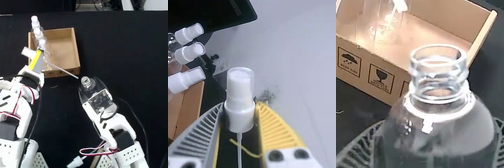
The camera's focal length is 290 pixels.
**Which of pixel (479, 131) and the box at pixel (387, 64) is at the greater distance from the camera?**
The box at pixel (387, 64) is the more distant one.

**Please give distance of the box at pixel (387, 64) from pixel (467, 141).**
Looks like 0.142 m.

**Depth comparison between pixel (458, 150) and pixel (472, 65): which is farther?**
Pixel (472, 65) is more distant.

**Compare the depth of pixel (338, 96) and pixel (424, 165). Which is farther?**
pixel (338, 96)

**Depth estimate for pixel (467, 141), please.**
Roughly 0.098 m from the viewpoint.

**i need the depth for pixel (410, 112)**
Estimated at 0.101 m.

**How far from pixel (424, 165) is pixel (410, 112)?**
They're about 0.019 m apart.

